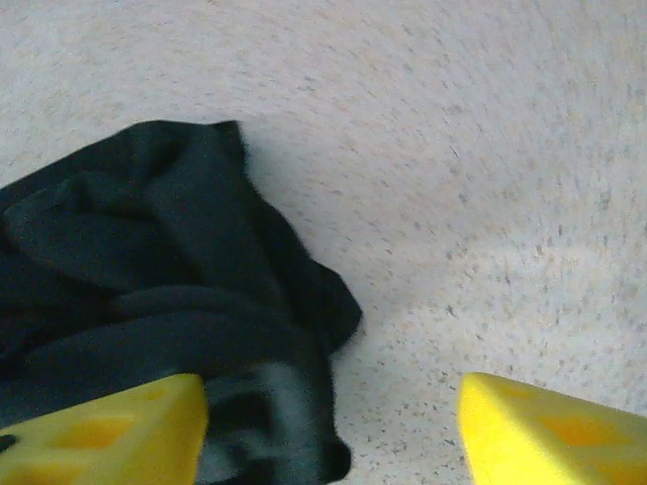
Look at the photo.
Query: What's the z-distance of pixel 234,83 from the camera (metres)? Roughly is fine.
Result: Around 0.31 metres.
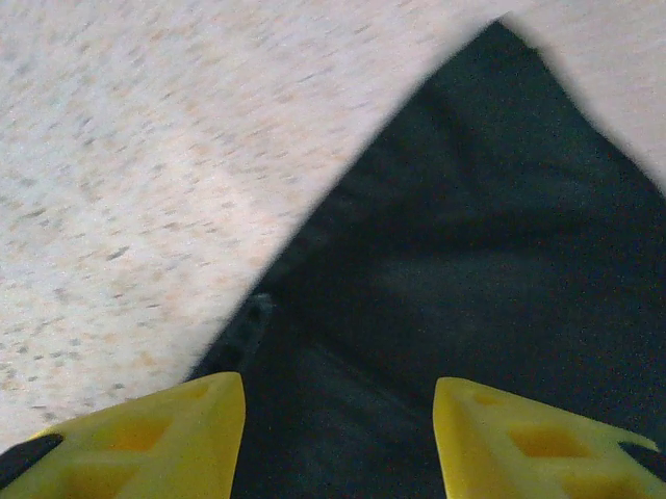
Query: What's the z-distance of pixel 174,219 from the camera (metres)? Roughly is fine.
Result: Around 0.18 metres.
